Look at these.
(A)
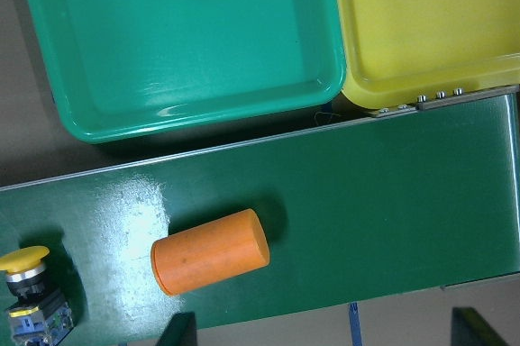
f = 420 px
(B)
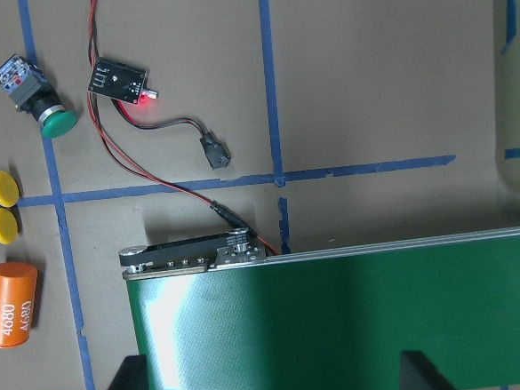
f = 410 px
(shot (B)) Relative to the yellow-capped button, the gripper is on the right.
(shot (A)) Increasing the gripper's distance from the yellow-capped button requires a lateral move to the right.
